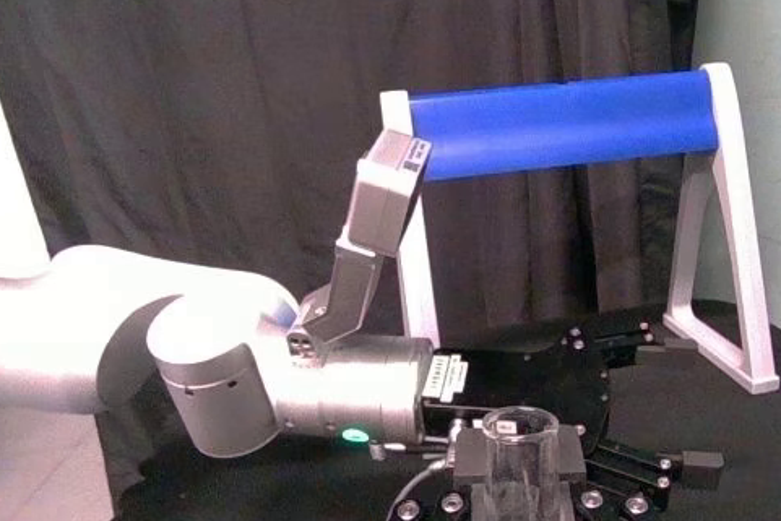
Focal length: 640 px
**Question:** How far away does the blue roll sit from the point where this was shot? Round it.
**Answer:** about 51 cm

